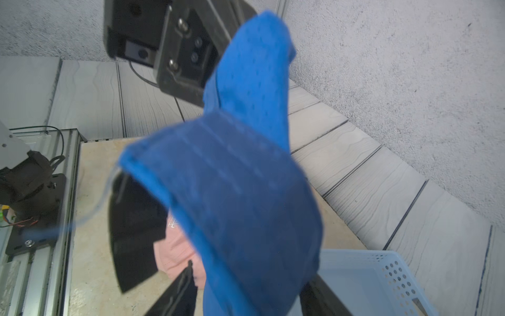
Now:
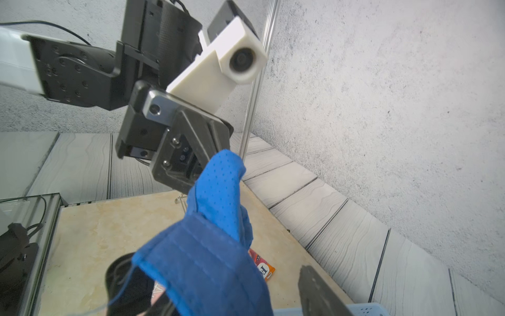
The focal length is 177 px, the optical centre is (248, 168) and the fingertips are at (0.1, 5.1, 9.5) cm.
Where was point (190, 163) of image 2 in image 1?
[205, 67]
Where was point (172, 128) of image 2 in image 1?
[175, 4]
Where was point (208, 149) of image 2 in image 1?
[230, 29]
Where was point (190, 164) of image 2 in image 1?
[205, 70]
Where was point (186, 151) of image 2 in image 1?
[200, 46]
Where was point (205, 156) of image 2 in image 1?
[227, 40]
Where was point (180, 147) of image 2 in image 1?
[190, 37]
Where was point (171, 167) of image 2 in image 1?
[180, 71]
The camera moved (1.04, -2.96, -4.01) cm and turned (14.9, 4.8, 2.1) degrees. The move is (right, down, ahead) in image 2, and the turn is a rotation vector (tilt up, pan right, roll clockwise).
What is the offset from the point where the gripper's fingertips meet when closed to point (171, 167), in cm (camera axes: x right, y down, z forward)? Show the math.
In image 1: (180, 71)
Lens distortion: small, but non-square pixels can throw off triangulation
Estimated depth ~ 15.2 cm
Right of the camera = (x - centre x) * depth / focal length = (171 - 248) * 15.2 / 177 = -6.6 cm
Down from the camera = (y - centre y) * depth / focal length = (167 - 168) * 15.2 / 177 = -0.1 cm
Offset = (right, down, depth) - fingertips = (-6.6, -0.1, 15.2) - (0.1, 5.1, 9.5) = (-6.7, -5.2, 5.7) cm
Would the fingertips close on that exact spot? no
